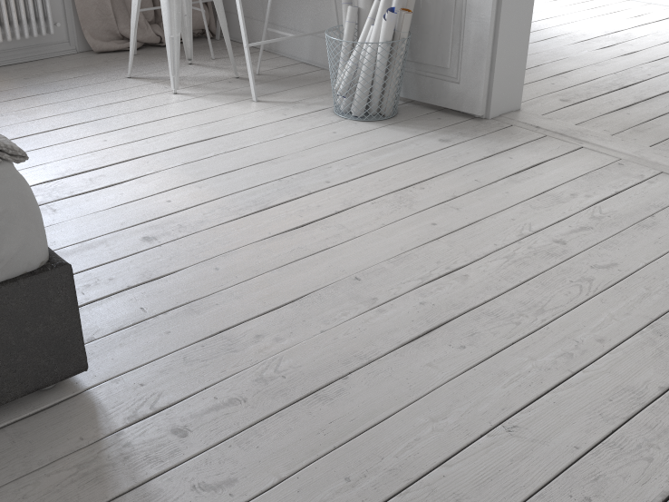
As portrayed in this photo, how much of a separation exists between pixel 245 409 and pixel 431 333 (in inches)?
21.6

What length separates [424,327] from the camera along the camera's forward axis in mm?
2074

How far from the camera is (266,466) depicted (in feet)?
5.31

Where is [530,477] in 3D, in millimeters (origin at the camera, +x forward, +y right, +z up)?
(1598, 390, -451)

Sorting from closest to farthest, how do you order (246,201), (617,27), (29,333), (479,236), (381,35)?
(29,333), (479,236), (246,201), (381,35), (617,27)

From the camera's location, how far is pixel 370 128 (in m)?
3.46

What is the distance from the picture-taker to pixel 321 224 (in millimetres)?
2621

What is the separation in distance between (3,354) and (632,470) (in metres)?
1.32

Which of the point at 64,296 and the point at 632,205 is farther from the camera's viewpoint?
the point at 632,205

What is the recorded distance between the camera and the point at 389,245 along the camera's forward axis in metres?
2.49

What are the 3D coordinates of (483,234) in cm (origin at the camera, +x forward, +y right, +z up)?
(256, 47, 5)

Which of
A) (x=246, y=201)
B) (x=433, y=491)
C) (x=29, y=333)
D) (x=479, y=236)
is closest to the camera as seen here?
(x=433, y=491)

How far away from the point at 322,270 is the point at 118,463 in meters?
0.92

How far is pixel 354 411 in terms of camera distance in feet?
5.82

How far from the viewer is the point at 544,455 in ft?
5.44

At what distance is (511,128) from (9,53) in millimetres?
2703

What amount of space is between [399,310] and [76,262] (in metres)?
0.97

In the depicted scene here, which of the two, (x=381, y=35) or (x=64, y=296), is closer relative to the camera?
(x=64, y=296)

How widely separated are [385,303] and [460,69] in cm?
169

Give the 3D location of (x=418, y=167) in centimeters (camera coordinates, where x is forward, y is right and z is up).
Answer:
(307, 32, 32)

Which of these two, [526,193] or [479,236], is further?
[526,193]

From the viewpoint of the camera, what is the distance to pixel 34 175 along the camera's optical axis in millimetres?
2948

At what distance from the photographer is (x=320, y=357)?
6.39 feet
